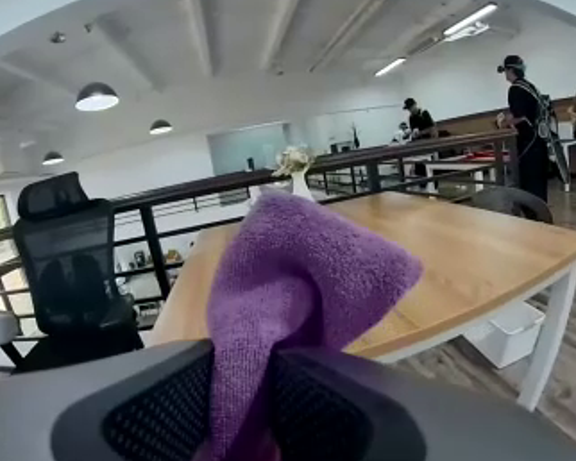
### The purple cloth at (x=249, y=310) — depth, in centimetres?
Roughly 10.1 centimetres from the viewpoint.

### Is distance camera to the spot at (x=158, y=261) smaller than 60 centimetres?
Nope.

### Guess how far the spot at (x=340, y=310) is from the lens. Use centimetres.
It's roughly 10.5 centimetres from the lens.

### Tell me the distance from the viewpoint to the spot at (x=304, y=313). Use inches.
The spot at (x=304, y=313) sits about 4.1 inches away.

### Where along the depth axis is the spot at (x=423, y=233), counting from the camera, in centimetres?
The depth is 76.9 centimetres.

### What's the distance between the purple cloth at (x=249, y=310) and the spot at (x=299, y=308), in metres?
The distance is about 0.019 metres.

